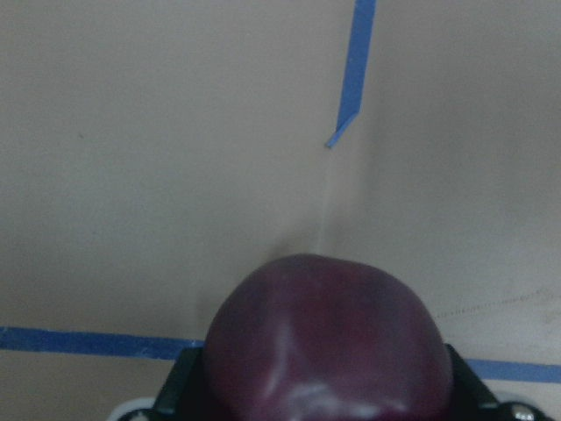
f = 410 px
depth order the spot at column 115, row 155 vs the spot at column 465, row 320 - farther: spot at column 465, row 320
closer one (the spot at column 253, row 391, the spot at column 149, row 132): spot at column 253, row 391
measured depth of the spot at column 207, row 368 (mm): 140
